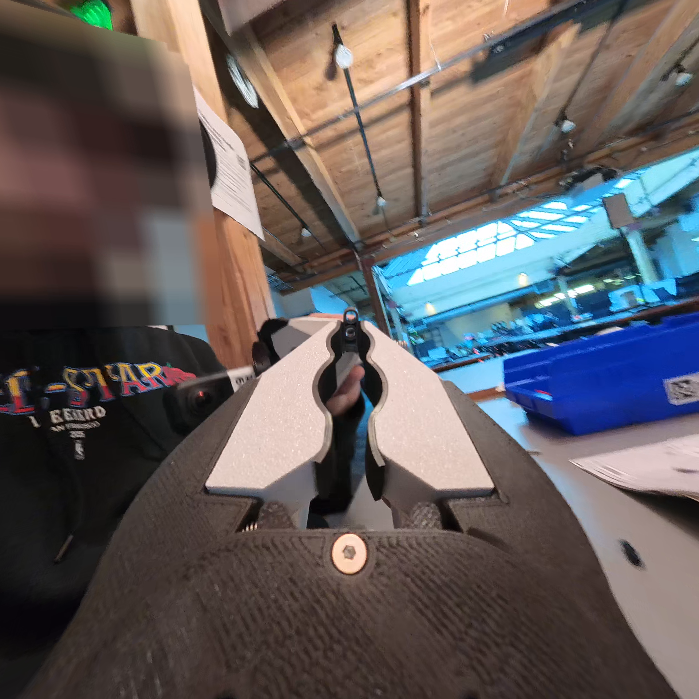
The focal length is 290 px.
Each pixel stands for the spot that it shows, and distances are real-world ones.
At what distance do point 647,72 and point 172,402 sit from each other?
540.1 centimetres

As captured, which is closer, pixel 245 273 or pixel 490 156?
pixel 245 273

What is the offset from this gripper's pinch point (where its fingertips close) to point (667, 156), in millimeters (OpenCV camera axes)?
(4797, -2901, 4266)

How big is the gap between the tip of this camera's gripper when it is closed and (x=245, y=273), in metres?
0.895

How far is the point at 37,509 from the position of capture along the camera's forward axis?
20.4 centimetres

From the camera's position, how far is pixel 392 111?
308.2 cm

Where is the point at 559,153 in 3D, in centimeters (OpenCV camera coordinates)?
(329.7, -308.0, 461.5)

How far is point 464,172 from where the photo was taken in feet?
14.442

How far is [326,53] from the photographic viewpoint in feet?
7.819

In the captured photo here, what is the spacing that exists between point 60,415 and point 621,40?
5150mm

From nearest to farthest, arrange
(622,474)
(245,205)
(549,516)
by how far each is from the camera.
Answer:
(549,516) → (622,474) → (245,205)

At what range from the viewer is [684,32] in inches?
108.82

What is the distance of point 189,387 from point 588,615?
25.6 cm

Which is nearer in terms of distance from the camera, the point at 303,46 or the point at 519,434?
the point at 519,434

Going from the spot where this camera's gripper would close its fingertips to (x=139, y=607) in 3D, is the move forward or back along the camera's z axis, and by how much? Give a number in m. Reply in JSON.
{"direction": "back", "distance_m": 0.109}

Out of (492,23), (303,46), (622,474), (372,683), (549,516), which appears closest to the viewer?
(372,683)

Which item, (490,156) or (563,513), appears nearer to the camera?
(563,513)

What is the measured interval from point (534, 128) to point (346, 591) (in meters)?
5.466

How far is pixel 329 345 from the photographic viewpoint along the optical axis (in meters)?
0.112

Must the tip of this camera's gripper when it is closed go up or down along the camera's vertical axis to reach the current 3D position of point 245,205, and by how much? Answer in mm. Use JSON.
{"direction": "up", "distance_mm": 511}

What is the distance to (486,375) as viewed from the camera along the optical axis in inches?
43.53

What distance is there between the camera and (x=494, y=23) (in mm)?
2489

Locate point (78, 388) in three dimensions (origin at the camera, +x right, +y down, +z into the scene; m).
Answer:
(-0.233, 0.033, 0.252)

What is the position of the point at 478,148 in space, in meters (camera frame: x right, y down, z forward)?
(1.766, -2.740, 4.002)

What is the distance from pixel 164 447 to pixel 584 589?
1.085 feet

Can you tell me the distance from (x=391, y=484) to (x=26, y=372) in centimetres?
30.8

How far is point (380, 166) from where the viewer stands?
12.594 ft
